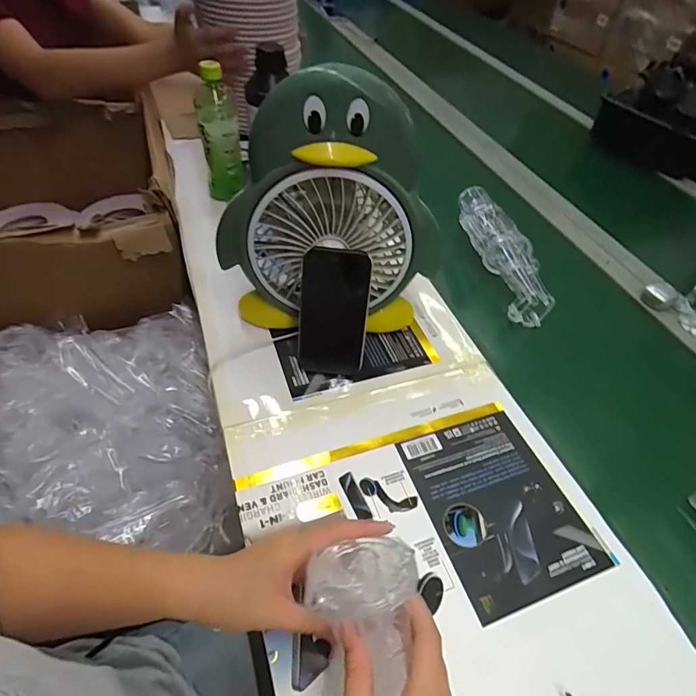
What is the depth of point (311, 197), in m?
0.459
